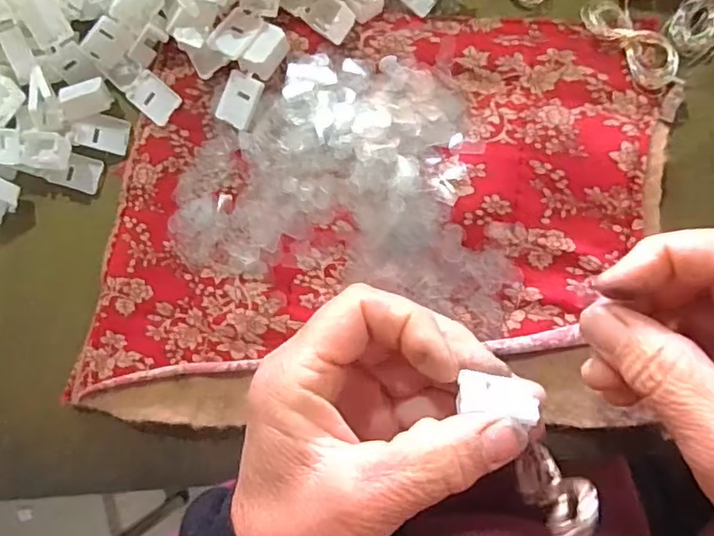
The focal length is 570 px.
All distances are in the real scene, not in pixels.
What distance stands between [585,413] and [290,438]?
148 millimetres

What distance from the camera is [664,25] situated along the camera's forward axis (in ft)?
0.933

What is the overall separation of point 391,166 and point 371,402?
0.116m

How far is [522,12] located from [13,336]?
1.096 feet

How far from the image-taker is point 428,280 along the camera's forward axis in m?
0.282

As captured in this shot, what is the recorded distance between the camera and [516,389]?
0.213 metres

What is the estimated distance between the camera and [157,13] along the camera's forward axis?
11.59 inches

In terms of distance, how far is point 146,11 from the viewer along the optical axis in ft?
0.958

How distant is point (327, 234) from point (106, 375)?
0.139m

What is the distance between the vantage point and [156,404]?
11.34 inches

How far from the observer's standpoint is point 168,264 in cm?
29.8

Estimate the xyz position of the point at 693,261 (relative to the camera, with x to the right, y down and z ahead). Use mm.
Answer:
(113, -2, 199)

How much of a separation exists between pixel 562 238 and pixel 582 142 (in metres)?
0.045

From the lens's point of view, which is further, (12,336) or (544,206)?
(12,336)

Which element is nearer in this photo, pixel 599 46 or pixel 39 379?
pixel 599 46

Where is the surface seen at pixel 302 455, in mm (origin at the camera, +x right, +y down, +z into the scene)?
(-20, 66, 199)

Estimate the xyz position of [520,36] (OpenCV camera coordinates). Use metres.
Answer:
(0.081, -0.115, 0.289)

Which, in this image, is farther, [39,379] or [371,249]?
[39,379]

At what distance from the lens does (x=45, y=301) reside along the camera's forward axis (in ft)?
1.065

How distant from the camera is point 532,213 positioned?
0.278 m

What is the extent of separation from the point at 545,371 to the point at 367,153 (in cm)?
13.5
